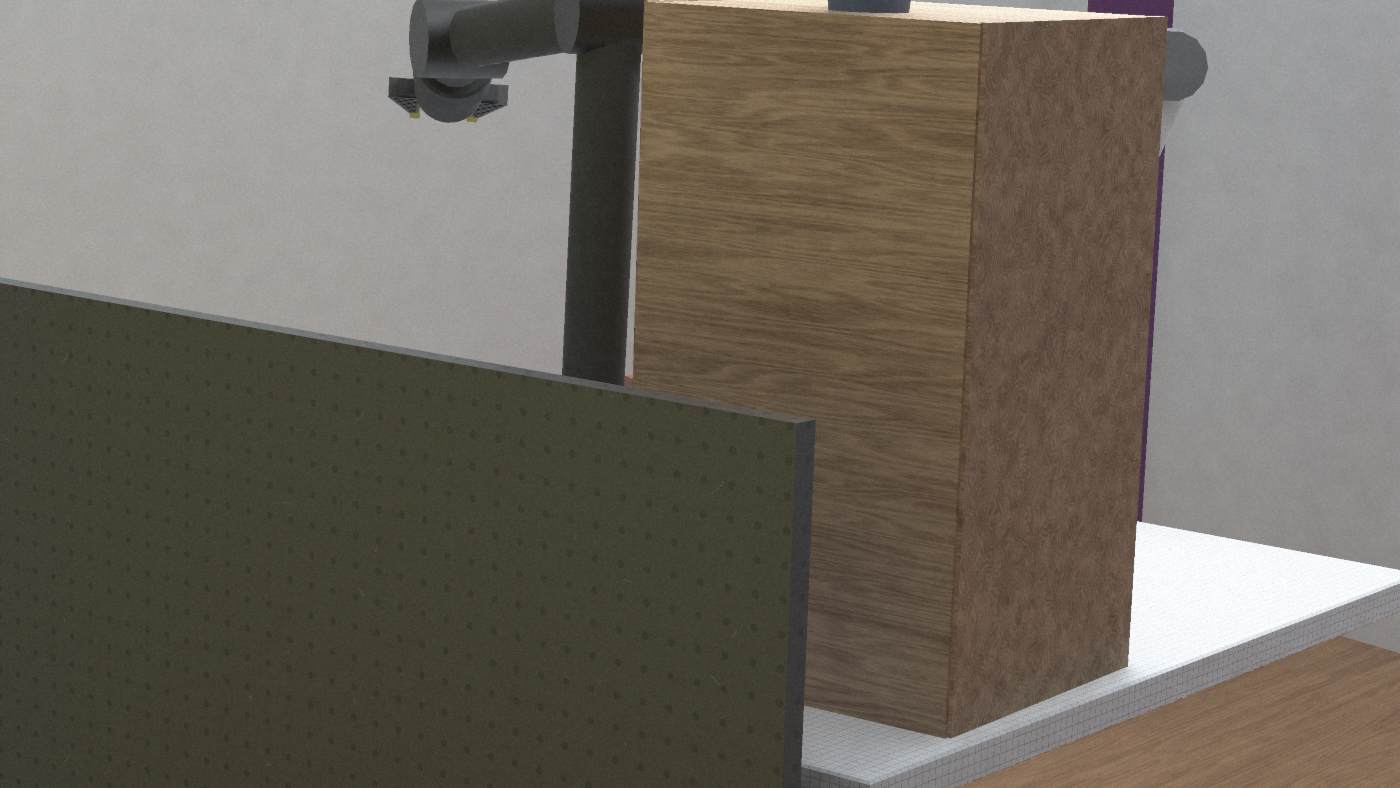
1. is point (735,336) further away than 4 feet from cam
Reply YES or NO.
YES.
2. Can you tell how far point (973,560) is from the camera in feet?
6.6 feet.
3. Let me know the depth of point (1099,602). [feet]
7.2 feet.
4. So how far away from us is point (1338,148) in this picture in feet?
18.4 feet.
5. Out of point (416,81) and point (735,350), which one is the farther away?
Point (416,81).
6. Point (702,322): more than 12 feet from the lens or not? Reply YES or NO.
NO.
